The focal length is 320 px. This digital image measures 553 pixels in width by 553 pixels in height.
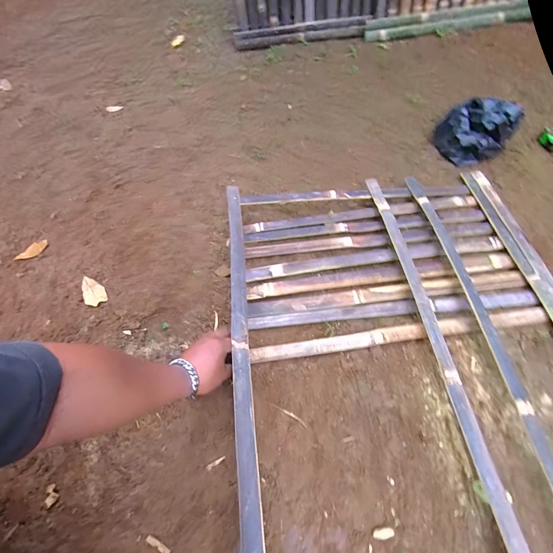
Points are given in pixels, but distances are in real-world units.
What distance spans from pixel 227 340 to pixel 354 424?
25.8 centimetres

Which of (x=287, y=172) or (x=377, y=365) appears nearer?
(x=377, y=365)

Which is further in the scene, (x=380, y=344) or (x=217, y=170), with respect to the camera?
(x=217, y=170)

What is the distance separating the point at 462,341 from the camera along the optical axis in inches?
23.99

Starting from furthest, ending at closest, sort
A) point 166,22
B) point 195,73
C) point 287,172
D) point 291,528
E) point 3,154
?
point 166,22, point 195,73, point 3,154, point 287,172, point 291,528

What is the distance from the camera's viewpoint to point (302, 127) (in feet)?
3.253

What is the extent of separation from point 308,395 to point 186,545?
0.281 metres

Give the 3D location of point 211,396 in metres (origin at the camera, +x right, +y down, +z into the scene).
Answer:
(-0.118, 0.217, 0.579)

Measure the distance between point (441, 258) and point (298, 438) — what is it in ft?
1.582

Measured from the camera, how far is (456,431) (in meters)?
0.532

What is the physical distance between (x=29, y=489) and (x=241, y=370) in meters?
0.393

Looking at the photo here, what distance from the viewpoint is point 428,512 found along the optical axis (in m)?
0.477

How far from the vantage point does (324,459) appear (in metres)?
0.516

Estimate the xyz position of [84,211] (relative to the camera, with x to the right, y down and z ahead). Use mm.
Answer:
(-517, -173, 860)

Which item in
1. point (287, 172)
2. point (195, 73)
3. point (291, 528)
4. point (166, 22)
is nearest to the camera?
point (291, 528)

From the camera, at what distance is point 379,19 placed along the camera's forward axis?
121.2 cm

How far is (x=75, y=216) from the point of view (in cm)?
85.4

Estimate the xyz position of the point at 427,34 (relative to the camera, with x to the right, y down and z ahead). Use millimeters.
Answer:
(567, -913, 1206)

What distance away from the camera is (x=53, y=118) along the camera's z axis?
1116 mm

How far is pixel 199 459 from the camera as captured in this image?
530 mm

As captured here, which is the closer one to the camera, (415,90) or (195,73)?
(415,90)

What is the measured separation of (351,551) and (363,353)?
0.294 meters

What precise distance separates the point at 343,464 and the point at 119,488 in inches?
14.17
